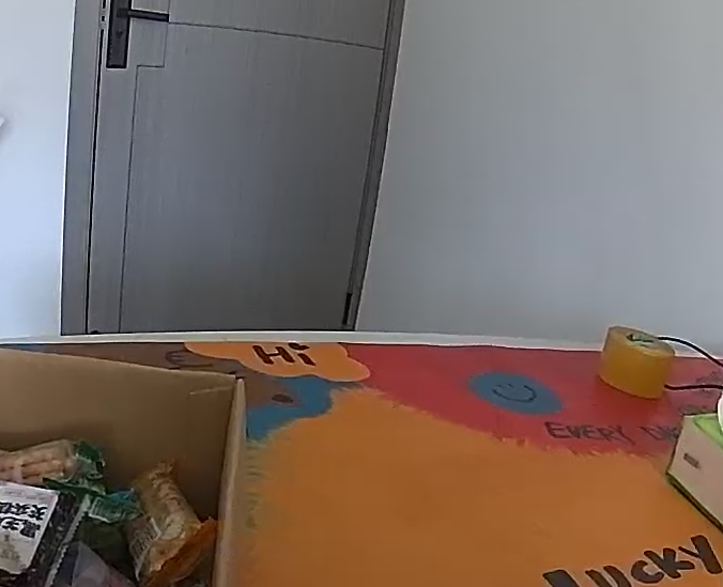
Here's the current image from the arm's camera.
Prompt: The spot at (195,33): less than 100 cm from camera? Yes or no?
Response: No.

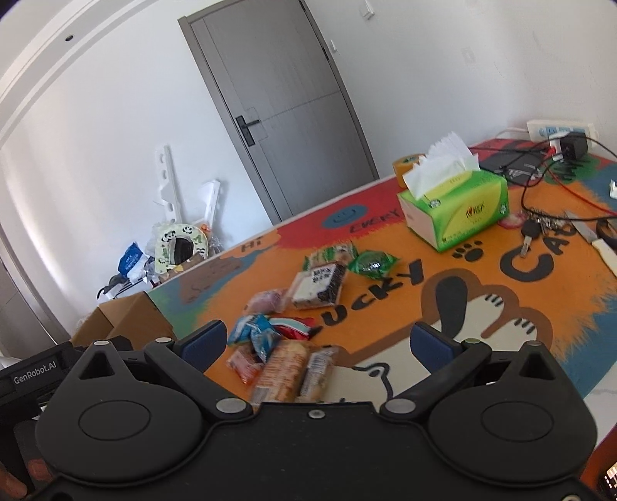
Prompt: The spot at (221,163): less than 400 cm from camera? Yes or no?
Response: Yes.

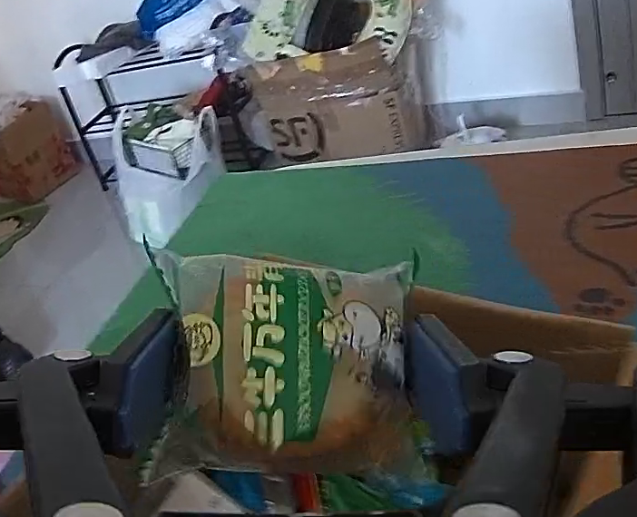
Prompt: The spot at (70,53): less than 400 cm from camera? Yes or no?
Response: Yes.

